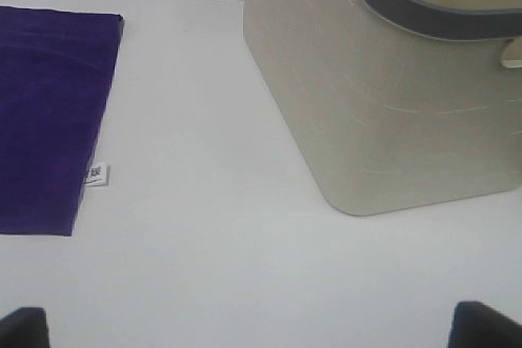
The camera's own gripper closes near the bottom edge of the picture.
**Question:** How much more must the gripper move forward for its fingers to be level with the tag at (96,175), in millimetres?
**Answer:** Approximately 342 millimetres

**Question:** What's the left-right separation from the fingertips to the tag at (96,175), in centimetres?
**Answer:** Left by 12.4 centimetres

